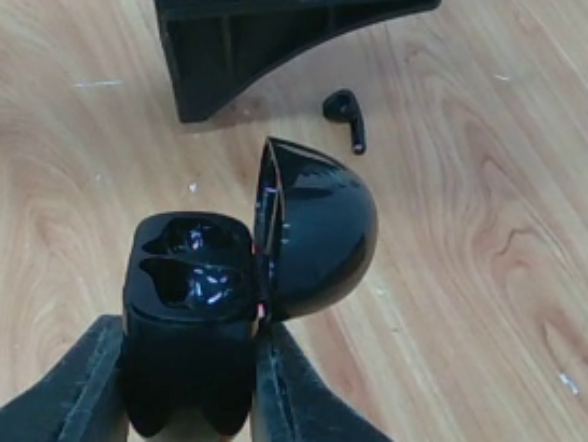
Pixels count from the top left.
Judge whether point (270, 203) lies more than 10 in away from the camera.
nope
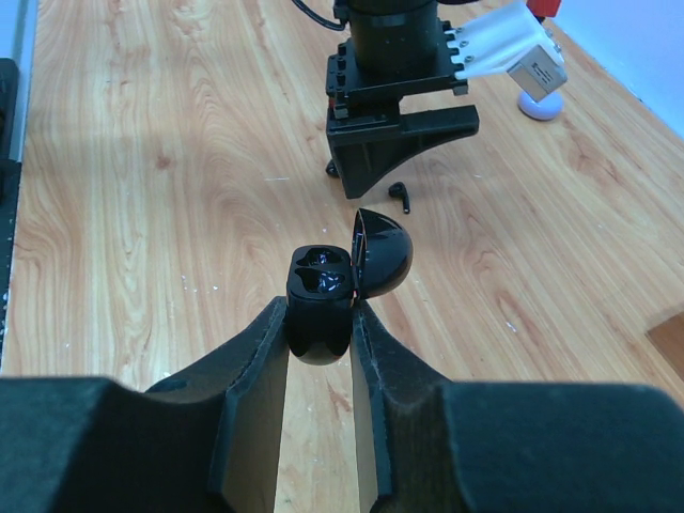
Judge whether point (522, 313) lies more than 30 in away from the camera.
nope
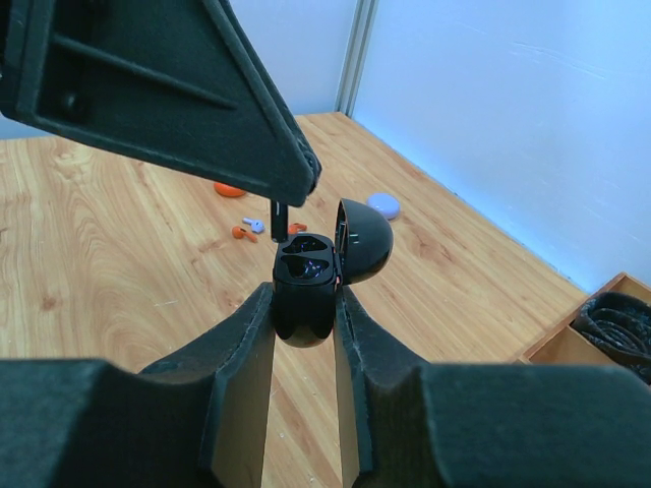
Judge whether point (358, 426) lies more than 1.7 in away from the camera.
yep
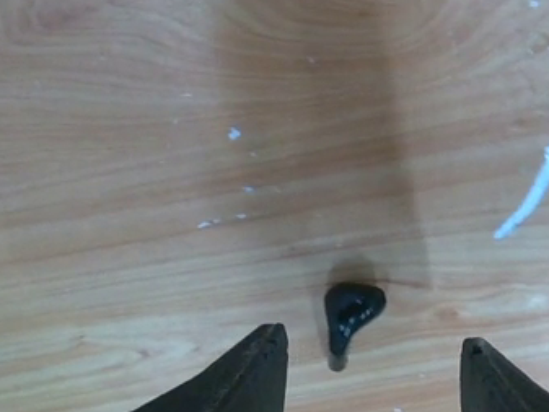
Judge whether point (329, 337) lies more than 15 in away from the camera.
nope
